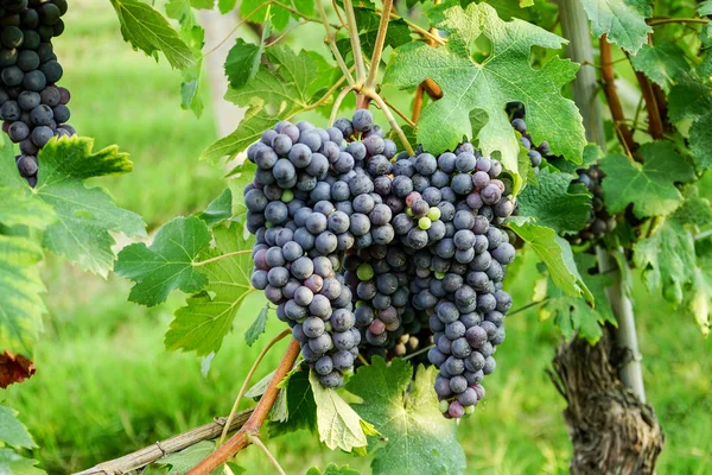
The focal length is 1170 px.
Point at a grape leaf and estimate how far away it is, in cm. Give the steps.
Pixel: (216, 295)
Edges: (190, 350), (241, 233)
Apparent size = sqrt((241 - 190)^2 + (350 - 233)^2) = 128 px
True size: about 9.0 cm
Depth = focal length * true size / apparent size = 1170 * 9.0 / 128 = 82.3 cm
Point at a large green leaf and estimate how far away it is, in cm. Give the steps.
Pixel: (273, 97)
Edges: (207, 159), (317, 56)
Apparent size = sqrt((317 - 207)^2 + (159 - 56)^2) = 151 px
True size: about 10.8 cm
Depth = focal length * true size / apparent size = 1170 * 10.8 / 151 = 83.7 cm
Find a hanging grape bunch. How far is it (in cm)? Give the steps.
Pixel: (382, 251)
Edges: (259, 141), (494, 350)
Apparent size = sqrt((494 - 259)^2 + (350 - 141)^2) = 314 px
True size: about 19.1 cm
Depth = focal length * true size / apparent size = 1170 * 19.1 / 314 = 71.2 cm
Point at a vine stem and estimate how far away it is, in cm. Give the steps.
Pixel: (614, 96)
Edges: (601, 37), (631, 158)
Apparent size = sqrt((631 - 601)^2 + (158 - 37)^2) = 125 px
True size: about 10.6 cm
Depth = focal length * true size / apparent size = 1170 * 10.6 / 125 = 99.2 cm
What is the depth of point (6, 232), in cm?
64.2
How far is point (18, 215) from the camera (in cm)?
64.0
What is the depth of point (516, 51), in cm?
74.7
